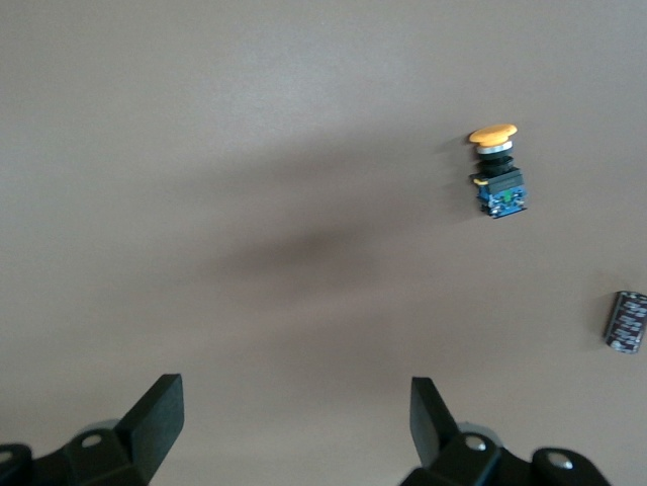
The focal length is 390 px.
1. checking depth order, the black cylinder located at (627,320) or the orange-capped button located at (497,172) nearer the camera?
the orange-capped button
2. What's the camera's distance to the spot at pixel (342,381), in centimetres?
44.2cm
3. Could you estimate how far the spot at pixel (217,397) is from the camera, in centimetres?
44.0cm
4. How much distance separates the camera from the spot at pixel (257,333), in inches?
16.5in
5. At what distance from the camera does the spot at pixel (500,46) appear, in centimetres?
34.7cm
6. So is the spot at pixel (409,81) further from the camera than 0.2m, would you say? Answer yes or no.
yes
